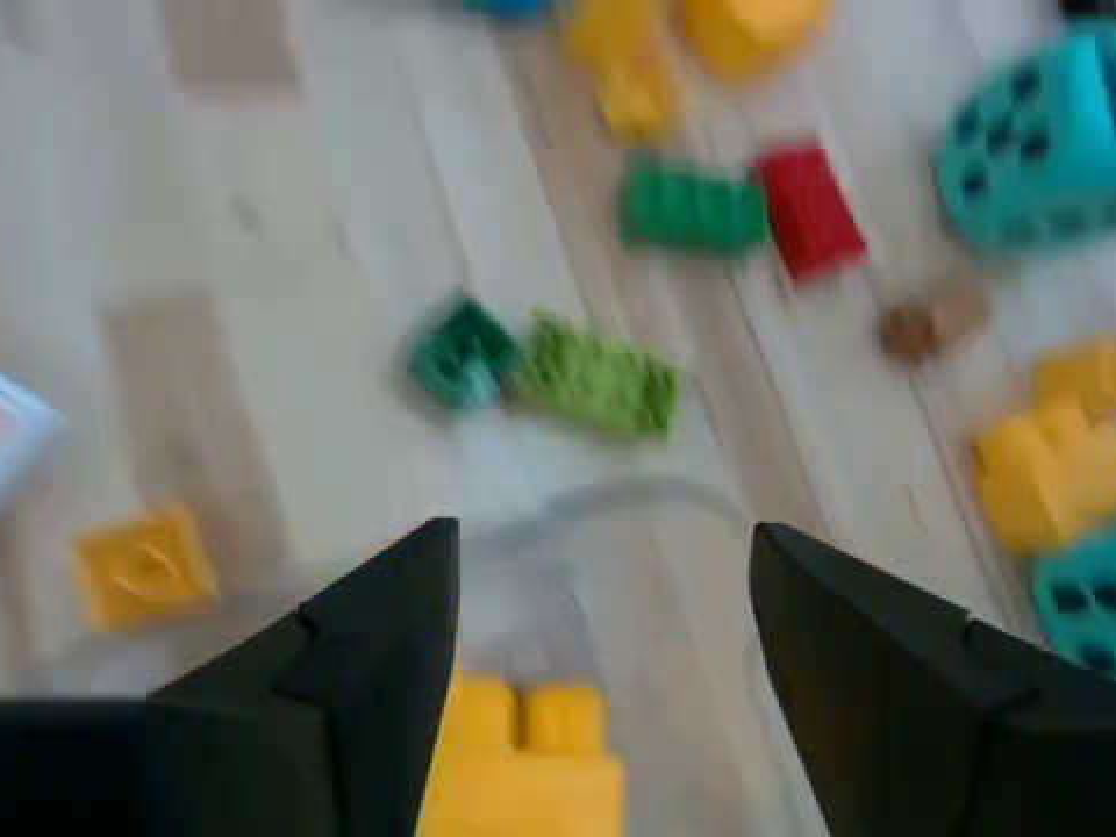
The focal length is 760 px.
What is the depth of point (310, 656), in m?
0.066
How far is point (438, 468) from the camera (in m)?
0.281
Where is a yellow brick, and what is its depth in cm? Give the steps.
Pixel: (147, 582)
Endpoints: (124, 524), (159, 620)
Span in pixels = sqrt((159 - 124)^2 + (620 - 524)^2) = 102 px
Real span ≈ 3.0 cm
Depth = focal length * real span / span in pixels = 760 * 3.0 / 102 = 22.4 cm
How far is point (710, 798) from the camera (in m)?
0.283
